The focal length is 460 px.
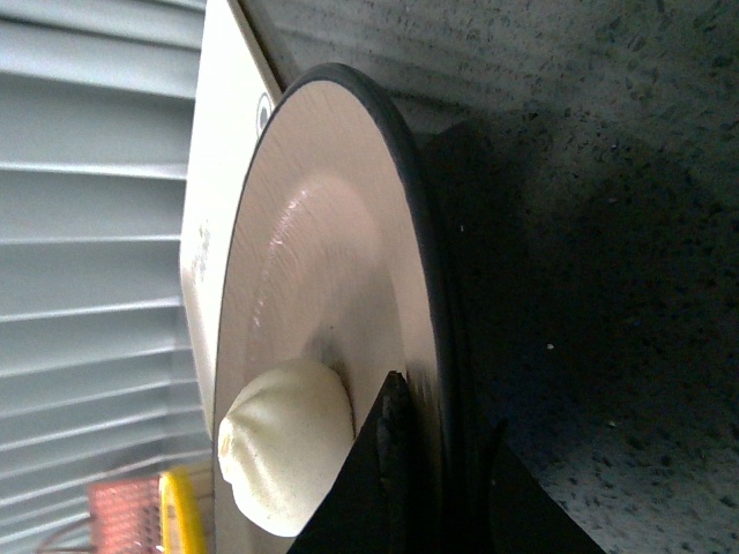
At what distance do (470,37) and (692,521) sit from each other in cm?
14.0

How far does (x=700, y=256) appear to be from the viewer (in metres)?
0.091

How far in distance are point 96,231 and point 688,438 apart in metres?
0.647

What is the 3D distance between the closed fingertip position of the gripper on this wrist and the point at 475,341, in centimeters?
5.4

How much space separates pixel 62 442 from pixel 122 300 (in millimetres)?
502

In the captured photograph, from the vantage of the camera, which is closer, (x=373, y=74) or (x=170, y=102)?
(x=373, y=74)

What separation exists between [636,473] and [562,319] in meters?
0.039

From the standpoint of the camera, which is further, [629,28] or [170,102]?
[170,102]

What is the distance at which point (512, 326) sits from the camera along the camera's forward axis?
0.441 feet

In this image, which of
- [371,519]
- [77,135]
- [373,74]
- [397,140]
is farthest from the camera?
[77,135]

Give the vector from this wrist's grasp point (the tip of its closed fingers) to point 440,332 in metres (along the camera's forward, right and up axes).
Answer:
(-0.030, 0.003, 0.015)

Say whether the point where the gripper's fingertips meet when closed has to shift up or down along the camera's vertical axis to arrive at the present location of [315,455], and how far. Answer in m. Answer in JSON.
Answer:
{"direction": "down", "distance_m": 0.029}

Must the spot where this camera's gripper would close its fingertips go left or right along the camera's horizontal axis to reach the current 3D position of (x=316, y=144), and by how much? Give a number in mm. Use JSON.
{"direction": "left", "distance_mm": 25}

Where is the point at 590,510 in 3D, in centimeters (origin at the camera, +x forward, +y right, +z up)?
(11.5, 5.6, -5.8)

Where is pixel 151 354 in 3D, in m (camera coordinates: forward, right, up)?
(0.862, -0.411, -0.136)

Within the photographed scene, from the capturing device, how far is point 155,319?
2.605 feet

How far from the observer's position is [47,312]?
650 mm

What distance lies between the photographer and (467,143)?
0.482 feet

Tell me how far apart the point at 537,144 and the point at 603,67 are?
0.023 metres

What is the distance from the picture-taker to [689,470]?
0.309 feet

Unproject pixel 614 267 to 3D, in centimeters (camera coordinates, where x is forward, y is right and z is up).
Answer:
(10.7, 5.7, 0.4)

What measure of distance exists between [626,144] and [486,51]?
0.186 feet

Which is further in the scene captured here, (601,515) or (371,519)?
(601,515)

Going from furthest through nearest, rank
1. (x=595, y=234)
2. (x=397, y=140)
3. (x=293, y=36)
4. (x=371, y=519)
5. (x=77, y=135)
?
(x=77, y=135) → (x=293, y=36) → (x=595, y=234) → (x=397, y=140) → (x=371, y=519)

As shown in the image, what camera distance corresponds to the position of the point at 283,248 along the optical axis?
0.206 meters

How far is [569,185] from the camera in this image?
0.116m

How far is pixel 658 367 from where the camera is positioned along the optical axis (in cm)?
9.9
